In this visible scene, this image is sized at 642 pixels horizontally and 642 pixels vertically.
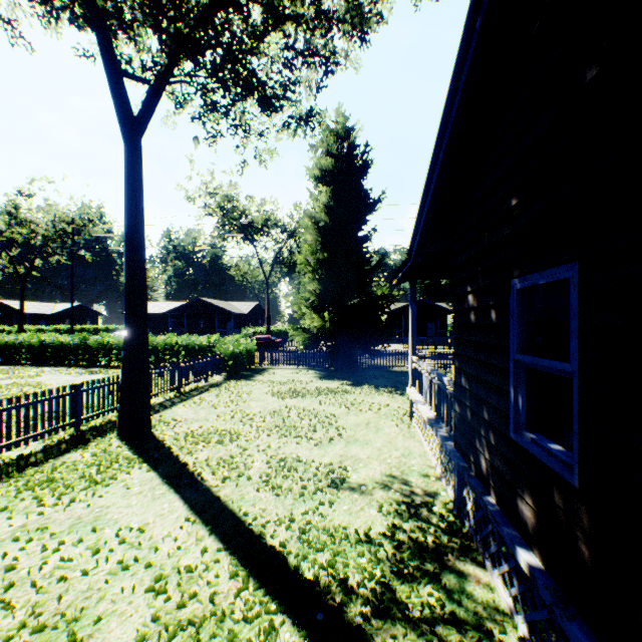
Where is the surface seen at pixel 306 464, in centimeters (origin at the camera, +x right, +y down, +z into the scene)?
(-32, 314, 699)

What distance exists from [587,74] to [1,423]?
1087cm

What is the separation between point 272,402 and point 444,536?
855 cm

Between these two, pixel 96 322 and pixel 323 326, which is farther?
pixel 96 322

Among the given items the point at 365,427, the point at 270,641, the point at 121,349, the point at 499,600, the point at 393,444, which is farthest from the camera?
the point at 121,349

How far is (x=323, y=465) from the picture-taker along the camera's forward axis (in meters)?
6.96

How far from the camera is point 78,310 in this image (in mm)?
64938

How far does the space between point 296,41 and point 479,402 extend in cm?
1052

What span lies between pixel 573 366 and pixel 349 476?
5111mm

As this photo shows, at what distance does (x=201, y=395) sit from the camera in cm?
1352

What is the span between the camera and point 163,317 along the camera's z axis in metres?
54.1

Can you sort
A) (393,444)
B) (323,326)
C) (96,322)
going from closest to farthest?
1. (393,444)
2. (323,326)
3. (96,322)

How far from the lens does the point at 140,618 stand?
337 cm

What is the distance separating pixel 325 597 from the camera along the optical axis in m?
3.63

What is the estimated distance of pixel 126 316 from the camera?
8.65 metres

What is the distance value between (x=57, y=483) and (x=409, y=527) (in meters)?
6.53

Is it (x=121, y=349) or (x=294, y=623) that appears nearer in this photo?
(x=294, y=623)

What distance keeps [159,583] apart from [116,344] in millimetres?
22117

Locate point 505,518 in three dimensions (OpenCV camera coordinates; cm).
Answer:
(193, 207, 337)

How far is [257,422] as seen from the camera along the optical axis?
9820 millimetres

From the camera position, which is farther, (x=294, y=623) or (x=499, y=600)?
(x=499, y=600)

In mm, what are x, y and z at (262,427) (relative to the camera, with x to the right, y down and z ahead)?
(-1728, 3146, 9453)

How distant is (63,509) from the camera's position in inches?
209
